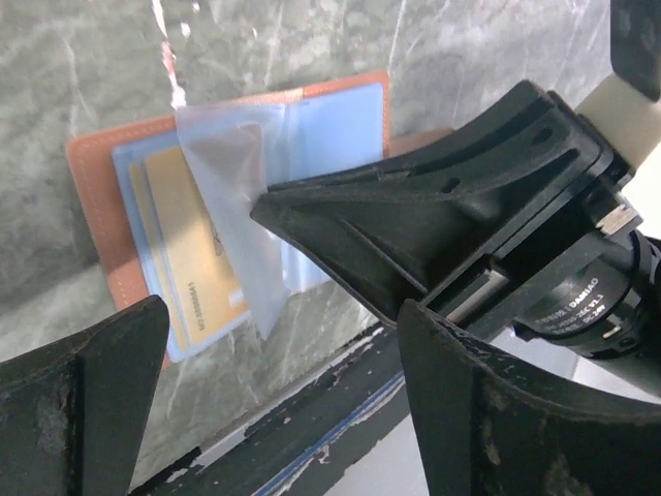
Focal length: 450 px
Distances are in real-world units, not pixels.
The direct distance between the point at (x=201, y=120) and the point at (x=167, y=353) works out to 104 millimeters.
The point at (x=88, y=312) lies at a distance from the point at (x=443, y=181) of about 142 millimeters.
The estimated depth of the point at (x=636, y=335) from the camera is 182 millimeters.
The camera sees the point at (x=269, y=191) at a depth of 195 millimeters.
The point at (x=88, y=312) appears at a camera distance of 164 millimeters.
The point at (x=443, y=181) sits 164 millimeters from the camera.
Relative to the camera, the point at (x=201, y=120) sits at a depth of 173 millimeters.
In camera coordinates, the point at (x=102, y=271) has a depth of 163 millimeters.
